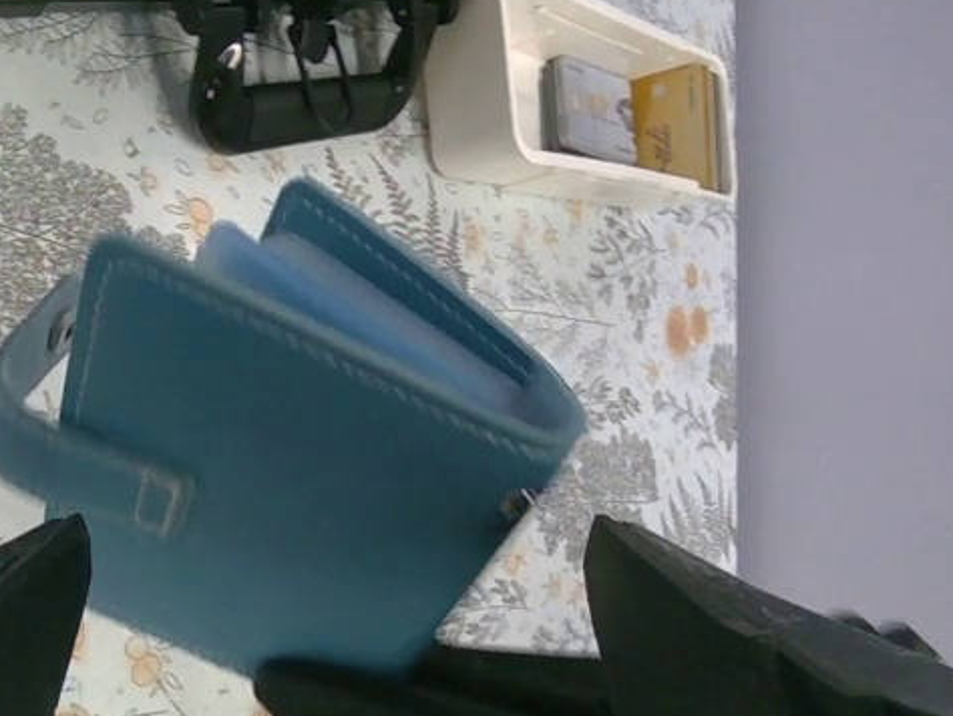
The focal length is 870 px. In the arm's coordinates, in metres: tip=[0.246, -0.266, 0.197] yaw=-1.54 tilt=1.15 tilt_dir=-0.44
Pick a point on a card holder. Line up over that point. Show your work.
Card holder: at (294, 479)
Spot straight below the gripper: (287, 539)
Error right in the image ≈ -0.005 m
Error up in the image ≈ 0.011 m
Image right, in the arm's axes = (cos(yaw), sin(yaw)) = (cos(-1.54), sin(-1.54)) = (0.031, -1.000)
Image up, in the arm's axes = (-sin(yaw), cos(yaw)) = (1.000, 0.031)
Move = error right · image right + error up · image up = -0.005 · (0.031, -1.000) + 0.011 · (1.000, 0.031) = (0.011, 0.005) m
Goal = tip + move = (0.246, -0.266) + (0.011, 0.005) = (0.257, -0.261) m
Distance to move = √(0.011² + 0.005²) = 0.012 m
Lined up before moving (within 0.02 m)? 0.012 < 0.02, so yes
